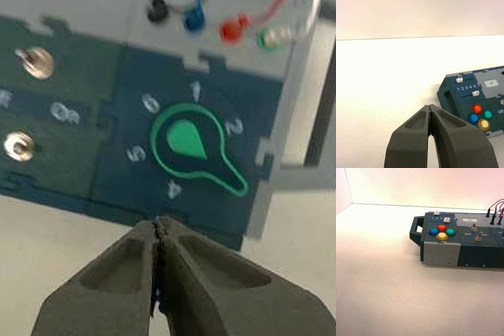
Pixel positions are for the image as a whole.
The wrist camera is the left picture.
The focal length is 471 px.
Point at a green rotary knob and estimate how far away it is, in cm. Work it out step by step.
Pixel: (186, 138)
Edge pixels: (164, 169), (225, 143)
Apparent span = sqrt((225 - 164)^2 + (169 - 143)^2) = 66 px
Real span: about 3.8 cm
Depth = focal length * real span / apparent span = 471 * 3.8 / 66 = 27.1 cm
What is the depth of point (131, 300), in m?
0.09
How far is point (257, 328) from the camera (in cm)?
7.5
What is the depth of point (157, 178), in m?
0.29
